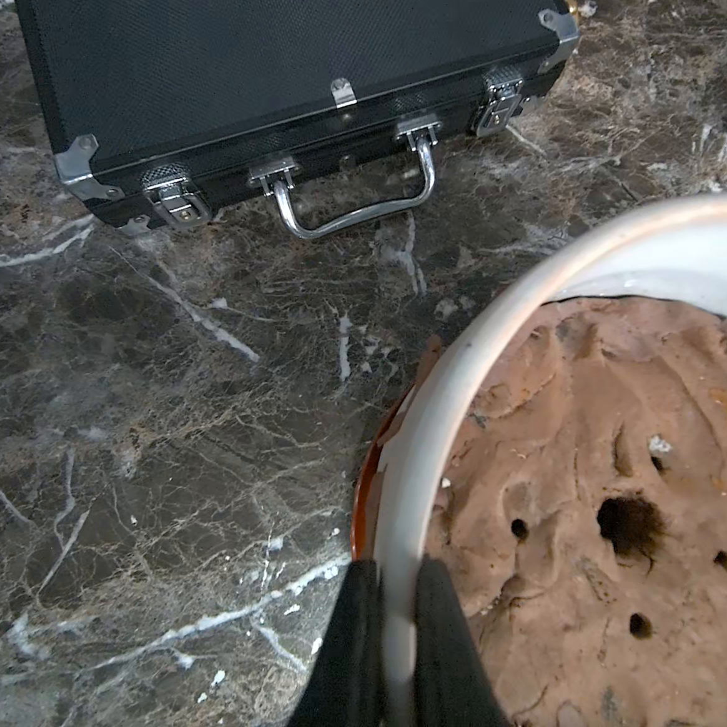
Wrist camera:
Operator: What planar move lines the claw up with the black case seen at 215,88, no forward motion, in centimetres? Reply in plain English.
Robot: Lining up the fingers on the black case seen at 215,88 means moving them 9.6 cm left and 9.9 cm up.
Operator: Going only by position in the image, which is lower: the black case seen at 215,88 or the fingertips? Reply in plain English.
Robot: The fingertips are lower in the image.
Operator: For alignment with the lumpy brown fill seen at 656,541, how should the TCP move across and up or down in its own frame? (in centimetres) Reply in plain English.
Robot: To center the lumpy brown fill seen at 656,541 on the tool axis, the gripper moves 8.7 cm right and 3.2 cm down.
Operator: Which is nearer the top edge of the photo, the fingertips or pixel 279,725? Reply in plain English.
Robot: The fingertips are closer to the top edge than pixel 279,725.
